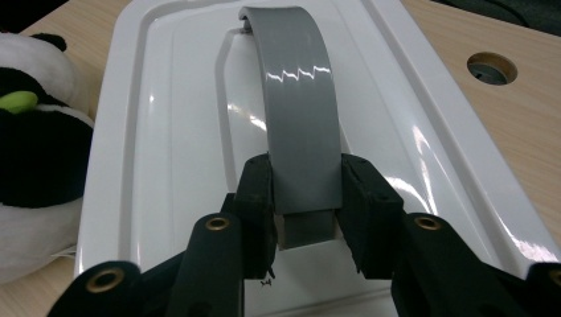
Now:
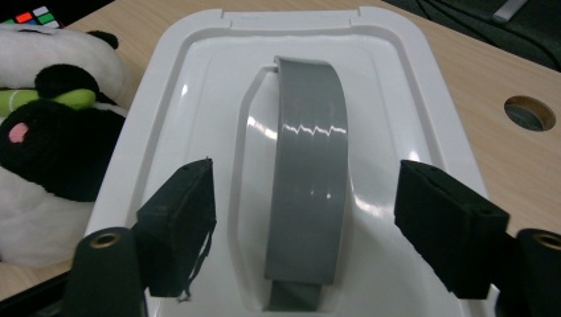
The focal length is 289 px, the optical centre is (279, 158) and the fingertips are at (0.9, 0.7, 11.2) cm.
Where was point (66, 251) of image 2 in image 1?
[29, 262]
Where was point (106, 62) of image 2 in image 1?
[52, 64]
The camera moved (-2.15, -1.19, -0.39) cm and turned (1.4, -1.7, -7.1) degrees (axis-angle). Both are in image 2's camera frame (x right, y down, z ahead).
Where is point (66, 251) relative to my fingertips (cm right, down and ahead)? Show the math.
In image 1: (29, 262)
Lens distortion: small
Without the rotation = (29, 262) rotated by (-1.4, 1.7, 7.1) degrees = (31, 237)
Parallax in x = 31 - 66 = -35 px
Pixels from centre = 31 - 279 = -248 px
Depth = (focal length * move right - pixels from centre * move ahead) / parallax = (289 * (-2.15) - (-248) * (-0.39)) / (-35) = (-621.35 - 96.72) / (-35) = -718.07 / (-35) = 20.5 cm
Right of the camera ~ -15.3 cm
Down from the camera ~ 6.7 cm
From the fingertips = (right, down, depth) - fingertips = (-15.3, 6.7, 20.5) - (0.9, 0.7, 11.2) = (-16.2, 6.0, 9.3) cm
Would the fingertips close on that exact spot? no
